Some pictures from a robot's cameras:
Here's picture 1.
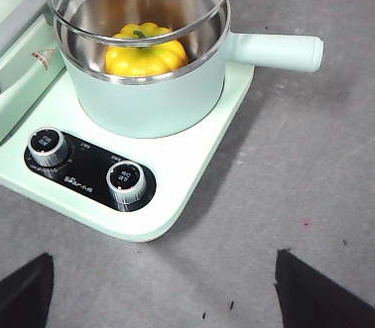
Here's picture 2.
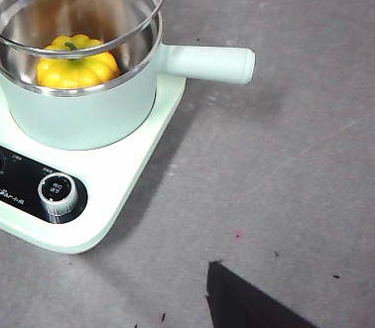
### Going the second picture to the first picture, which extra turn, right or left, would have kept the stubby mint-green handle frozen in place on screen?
right

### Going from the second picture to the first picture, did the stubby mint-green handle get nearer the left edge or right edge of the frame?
right edge

